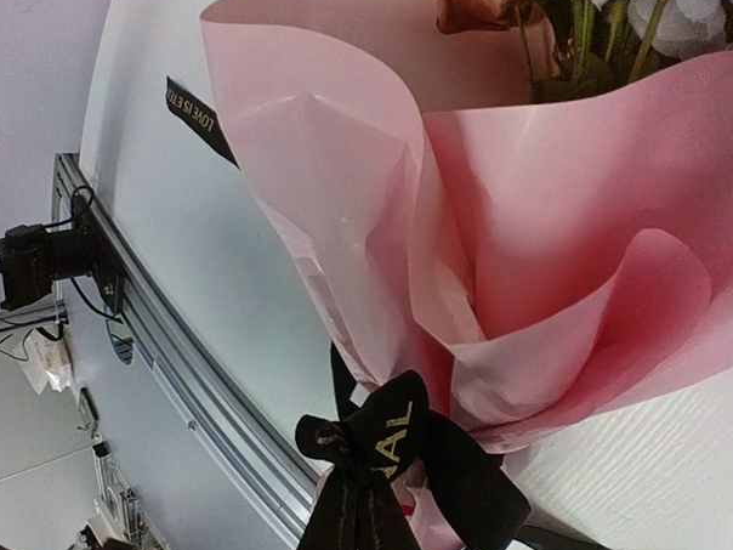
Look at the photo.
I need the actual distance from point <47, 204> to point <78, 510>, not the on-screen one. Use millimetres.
1607 millimetres.
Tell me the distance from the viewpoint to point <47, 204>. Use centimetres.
54.2 centimetres.
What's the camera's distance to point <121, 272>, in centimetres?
42.4 centimetres.
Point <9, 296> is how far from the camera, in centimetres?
34.4 centimetres.
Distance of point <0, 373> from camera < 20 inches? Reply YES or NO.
NO.
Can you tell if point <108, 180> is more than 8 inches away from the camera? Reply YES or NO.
YES.
